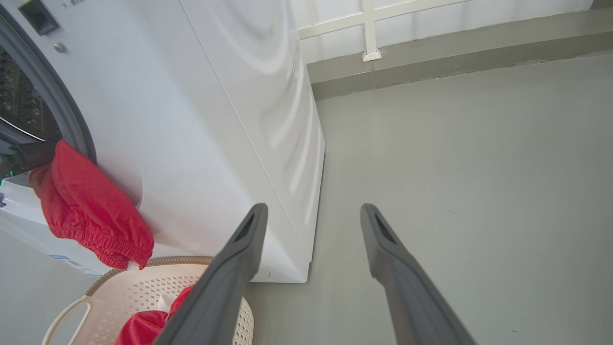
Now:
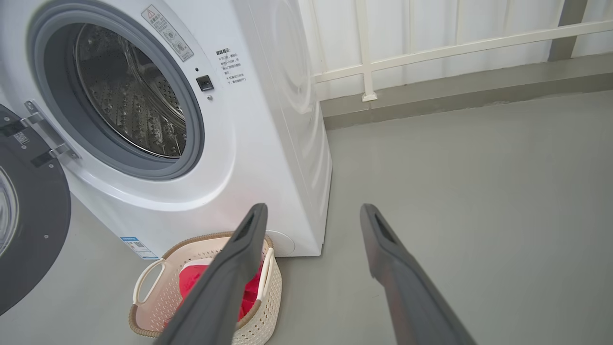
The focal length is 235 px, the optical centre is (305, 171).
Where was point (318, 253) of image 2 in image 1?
[302, 279]
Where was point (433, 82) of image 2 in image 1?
[450, 35]
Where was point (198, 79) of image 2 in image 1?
[24, 10]
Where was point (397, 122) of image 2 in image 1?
[405, 88]
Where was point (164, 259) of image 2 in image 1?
[88, 297]
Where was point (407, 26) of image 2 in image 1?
out of view
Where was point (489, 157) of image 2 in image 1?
[531, 135]
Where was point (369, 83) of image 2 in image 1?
[372, 37]
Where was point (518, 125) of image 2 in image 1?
[563, 90]
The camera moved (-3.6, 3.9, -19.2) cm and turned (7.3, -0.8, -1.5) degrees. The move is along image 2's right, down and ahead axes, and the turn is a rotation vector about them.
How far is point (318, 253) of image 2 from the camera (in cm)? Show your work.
Match in image 1: (302, 279)
Lens distortion: small
Without the rotation = (302, 279) rotated by (-7.3, 0.8, 1.5) degrees = (302, 318)
Disparity in y = 318 − 253 = 65 px
Pixels from centre = 318 − 171 = 147 px
Depth = (focal length × move down − pixels from centre × move ahead) ÷ disparity = (235 × 3.9 − 147 × (-19.2)) ÷ 65 = (916.5 − (-2822.4)) ÷ 65 = 3738.9 ÷ 65 = 57.5 cm
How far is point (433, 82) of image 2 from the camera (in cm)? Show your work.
Match in image 1: (450, 35)
Lens distortion: small
Without the rotation = (450, 35) rotated by (-7.3, 0.8, 1.5) degrees = (449, 75)
Disparity in x = 449 − 433 = 16 px
Pixels from centre = 449 − 305 = 144 px
Depth = (focal length × move right − pixels from centre × move ahead) ÷ disparity = (235 × (-3.6) − 144 × (-19.2)) ÷ 16 = (-846 − (-2764.8)) ÷ 16 = 1918.8 ÷ 16 = 119.9 cm
